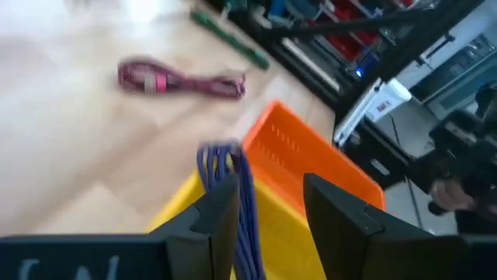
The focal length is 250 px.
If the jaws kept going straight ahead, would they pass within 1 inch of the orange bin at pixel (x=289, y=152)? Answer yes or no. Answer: No
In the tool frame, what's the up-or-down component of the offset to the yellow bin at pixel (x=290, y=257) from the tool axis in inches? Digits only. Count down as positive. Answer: 3.5
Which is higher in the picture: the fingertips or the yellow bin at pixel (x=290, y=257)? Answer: The fingertips
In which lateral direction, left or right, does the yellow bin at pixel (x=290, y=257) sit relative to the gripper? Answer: right
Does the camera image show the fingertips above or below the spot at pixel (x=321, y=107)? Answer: Below
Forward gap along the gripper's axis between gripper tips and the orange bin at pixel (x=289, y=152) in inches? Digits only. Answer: 6.2
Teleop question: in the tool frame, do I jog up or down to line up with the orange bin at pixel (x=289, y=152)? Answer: down
